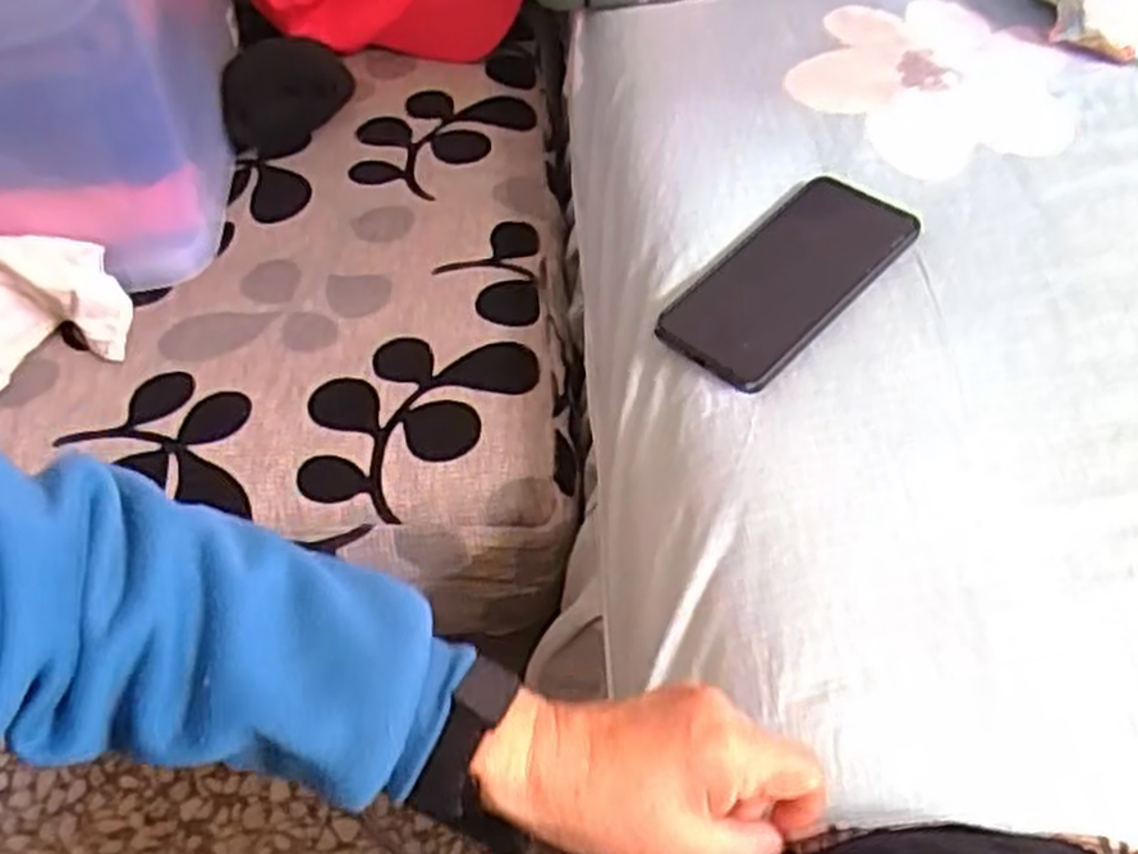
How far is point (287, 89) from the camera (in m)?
0.828
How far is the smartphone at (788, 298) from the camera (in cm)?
60.0
